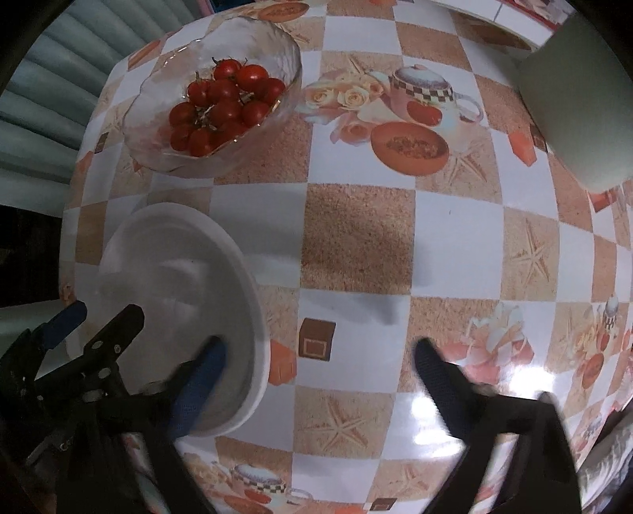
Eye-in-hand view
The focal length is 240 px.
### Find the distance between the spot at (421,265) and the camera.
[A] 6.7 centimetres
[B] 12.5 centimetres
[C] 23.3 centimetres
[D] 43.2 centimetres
B

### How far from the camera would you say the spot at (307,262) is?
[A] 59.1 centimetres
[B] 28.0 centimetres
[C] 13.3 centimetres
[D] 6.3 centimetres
C

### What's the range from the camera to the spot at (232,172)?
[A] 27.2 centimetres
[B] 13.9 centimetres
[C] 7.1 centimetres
B

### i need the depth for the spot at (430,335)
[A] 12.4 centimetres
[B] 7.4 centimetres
A

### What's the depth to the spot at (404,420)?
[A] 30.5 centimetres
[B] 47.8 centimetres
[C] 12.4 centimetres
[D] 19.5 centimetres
C

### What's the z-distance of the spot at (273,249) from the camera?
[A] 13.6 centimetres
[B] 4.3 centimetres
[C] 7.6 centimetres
A

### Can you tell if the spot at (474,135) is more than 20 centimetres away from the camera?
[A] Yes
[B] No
B

